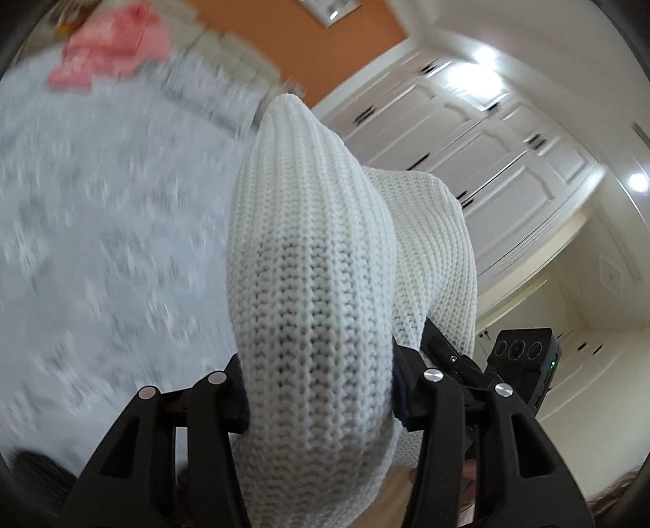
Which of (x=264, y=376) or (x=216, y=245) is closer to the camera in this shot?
(x=264, y=376)

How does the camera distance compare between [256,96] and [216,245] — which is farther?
[256,96]

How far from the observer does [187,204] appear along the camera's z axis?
70.1 cm

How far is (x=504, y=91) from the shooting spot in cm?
129.7

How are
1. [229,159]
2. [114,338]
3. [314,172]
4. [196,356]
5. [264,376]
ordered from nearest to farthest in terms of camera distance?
[264,376], [314,172], [114,338], [196,356], [229,159]

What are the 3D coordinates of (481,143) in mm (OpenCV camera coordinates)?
(1186, -905, 1443)

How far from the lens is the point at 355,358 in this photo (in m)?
0.08

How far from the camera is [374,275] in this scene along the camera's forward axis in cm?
9.6

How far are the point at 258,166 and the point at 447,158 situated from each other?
190.8 cm

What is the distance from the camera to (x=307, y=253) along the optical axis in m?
0.09

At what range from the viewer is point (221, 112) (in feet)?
4.06

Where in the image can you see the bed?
[102, 228]

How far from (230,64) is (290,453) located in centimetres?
203.0

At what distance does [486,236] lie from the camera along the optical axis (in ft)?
4.50

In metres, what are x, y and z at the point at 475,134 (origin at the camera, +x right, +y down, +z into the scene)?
(1.169, -0.996, 1.475)

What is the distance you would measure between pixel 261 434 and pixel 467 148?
2.03 m

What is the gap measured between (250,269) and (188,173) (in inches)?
35.70

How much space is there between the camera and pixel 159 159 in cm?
68.9
